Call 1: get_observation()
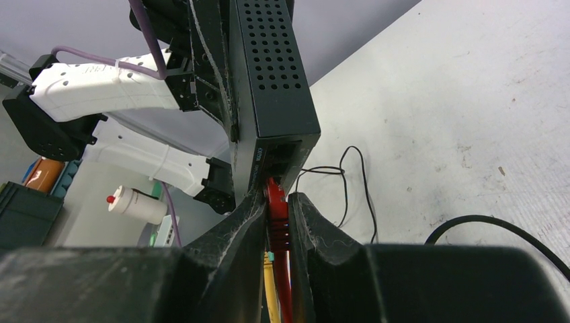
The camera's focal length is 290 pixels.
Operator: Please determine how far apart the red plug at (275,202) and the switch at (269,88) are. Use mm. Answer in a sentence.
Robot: The segment joining the red plug at (275,202) and the switch at (269,88) has a length of 49mm.
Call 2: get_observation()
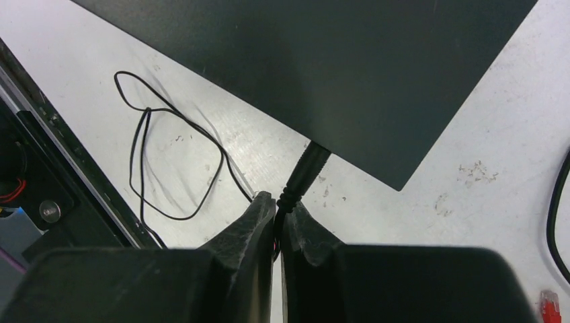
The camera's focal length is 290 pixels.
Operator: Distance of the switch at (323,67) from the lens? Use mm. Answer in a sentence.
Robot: The switch at (323,67) sits 84mm from the camera.
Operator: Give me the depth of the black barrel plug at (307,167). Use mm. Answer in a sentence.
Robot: Seen from the camera, the black barrel plug at (307,167) lies at a depth of 114mm.
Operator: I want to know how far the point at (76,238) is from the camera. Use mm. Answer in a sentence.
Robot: The camera depth at the point at (76,238) is 375mm.
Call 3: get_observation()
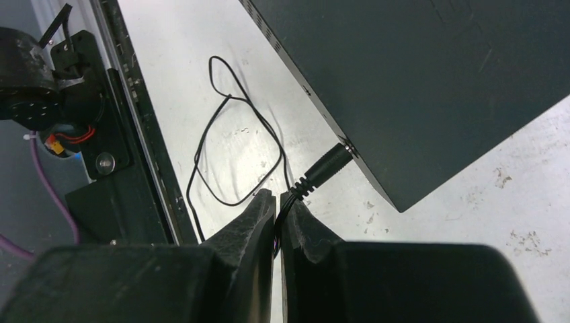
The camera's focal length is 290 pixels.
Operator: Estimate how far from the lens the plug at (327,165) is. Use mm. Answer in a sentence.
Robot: Seen from the camera, the plug at (327,165) lies at a depth of 120mm.
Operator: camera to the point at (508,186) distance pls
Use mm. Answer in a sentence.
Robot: The z-distance from the camera to the point at (508,186) is 296mm.
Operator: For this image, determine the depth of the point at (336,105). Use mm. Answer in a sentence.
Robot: The point at (336,105) lies at roughly 99mm from the camera.
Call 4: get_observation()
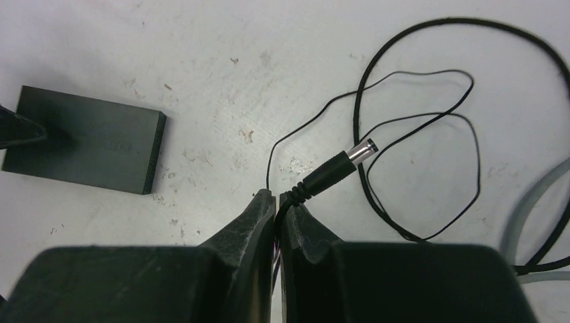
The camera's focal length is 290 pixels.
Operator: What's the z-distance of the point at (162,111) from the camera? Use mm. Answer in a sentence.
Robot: Looking through the camera, the point at (162,111) is about 367mm away.
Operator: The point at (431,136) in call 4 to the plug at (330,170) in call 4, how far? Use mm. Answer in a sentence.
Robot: The distance from the point at (431,136) in call 4 to the plug at (330,170) in call 4 is 248mm.
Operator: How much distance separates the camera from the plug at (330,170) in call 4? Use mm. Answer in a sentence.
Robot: The distance from the camera to the plug at (330,170) in call 4 comes out to 116mm.
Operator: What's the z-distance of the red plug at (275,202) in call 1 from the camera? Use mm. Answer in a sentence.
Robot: Relative to the camera, the red plug at (275,202) in call 1 sits at a depth of 129mm.
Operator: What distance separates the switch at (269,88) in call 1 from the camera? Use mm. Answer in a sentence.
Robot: Relative to the camera, the switch at (269,88) in call 1 sits at a depth of 116mm.
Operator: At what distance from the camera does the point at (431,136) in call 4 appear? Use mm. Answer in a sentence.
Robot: The distance between the lens and the point at (431,136) in call 4 is 316mm.
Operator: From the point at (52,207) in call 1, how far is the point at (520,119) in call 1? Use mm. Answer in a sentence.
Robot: The direct distance between the point at (52,207) in call 1 and the point at (520,119) in call 1 works out to 2592mm.
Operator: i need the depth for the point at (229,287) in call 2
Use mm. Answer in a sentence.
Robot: From where the picture was taken, the point at (229,287) in call 2 is about 47mm away.
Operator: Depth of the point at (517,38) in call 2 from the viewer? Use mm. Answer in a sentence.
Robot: Measured from the camera, the point at (517,38) in call 2 is 275mm away.
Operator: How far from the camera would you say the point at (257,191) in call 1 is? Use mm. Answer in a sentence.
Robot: As far as I can tell, the point at (257,191) in call 1 is 139mm from the camera.
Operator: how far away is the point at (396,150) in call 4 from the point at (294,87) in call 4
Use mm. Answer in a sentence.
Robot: Between the point at (294,87) in call 4 and the point at (396,150) in call 4, the distance is 137mm.
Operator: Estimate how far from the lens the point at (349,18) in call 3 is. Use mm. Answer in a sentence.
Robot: The picture puts the point at (349,18) in call 3 at a depth of 90mm.
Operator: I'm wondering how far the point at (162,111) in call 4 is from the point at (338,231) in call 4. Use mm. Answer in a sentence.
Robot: The segment joining the point at (338,231) in call 4 and the point at (162,111) in call 4 has a length of 259mm.
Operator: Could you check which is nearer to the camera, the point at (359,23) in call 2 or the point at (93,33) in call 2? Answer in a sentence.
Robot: Weighing the point at (359,23) in call 2 against the point at (93,33) in call 2 for camera distance, the nearer is the point at (359,23) in call 2.
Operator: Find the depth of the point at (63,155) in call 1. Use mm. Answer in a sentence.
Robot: As far as I can tell, the point at (63,155) in call 1 is 437mm from the camera.
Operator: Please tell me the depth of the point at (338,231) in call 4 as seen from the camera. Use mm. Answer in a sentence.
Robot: Seen from the camera, the point at (338,231) in call 4 lies at a depth of 321mm.
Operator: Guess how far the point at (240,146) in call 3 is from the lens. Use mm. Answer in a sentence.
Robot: The distance from the camera to the point at (240,146) in call 3 is 359mm.
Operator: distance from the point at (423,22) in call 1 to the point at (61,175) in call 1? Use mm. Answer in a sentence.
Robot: Between the point at (423,22) in call 1 and the point at (61,175) in call 1, the distance is 2693mm.
